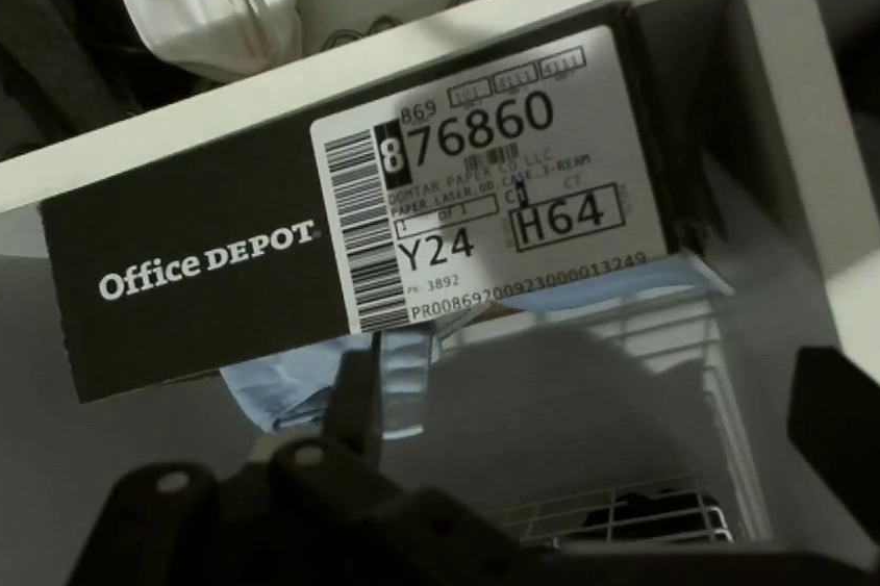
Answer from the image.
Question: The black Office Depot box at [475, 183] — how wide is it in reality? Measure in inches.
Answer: I'd put it at 3.1 in.

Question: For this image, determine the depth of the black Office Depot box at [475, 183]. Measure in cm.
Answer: The depth is 23.7 cm.

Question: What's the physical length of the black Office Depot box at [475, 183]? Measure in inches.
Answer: 8.7 in end to end.

